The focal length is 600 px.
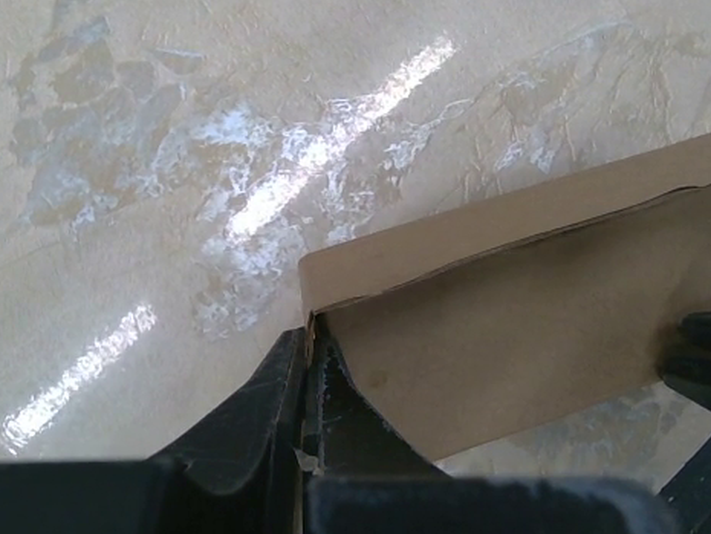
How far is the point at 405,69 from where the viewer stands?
255mm

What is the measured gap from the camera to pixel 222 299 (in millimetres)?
246

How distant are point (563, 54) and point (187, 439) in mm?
243

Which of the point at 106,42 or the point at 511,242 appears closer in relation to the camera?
the point at 511,242

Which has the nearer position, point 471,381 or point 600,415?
point 471,381

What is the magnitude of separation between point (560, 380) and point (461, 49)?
15.5 centimetres

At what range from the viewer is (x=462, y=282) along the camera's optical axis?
0.536 ft

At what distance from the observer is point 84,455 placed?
0.24 meters

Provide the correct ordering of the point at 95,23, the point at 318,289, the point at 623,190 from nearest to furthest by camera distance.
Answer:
the point at 318,289
the point at 623,190
the point at 95,23

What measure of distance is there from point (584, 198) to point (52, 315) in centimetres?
20.5

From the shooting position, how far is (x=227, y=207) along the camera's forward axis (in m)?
0.25

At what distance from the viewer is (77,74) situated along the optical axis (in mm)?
243

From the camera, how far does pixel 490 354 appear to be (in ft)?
0.54

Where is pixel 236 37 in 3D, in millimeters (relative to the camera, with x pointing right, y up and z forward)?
(-51, 98, 249)

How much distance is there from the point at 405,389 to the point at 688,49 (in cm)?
21.7

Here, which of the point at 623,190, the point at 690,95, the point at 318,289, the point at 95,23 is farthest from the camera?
the point at 690,95

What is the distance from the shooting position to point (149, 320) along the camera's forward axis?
24.3 cm

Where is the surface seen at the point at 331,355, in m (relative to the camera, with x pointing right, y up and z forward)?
(-0.005, -0.018, 0.124)

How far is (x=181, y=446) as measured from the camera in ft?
0.27

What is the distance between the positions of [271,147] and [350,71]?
0.05 m

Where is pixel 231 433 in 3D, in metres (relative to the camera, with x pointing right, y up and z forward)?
(-0.018, -0.024, 0.085)
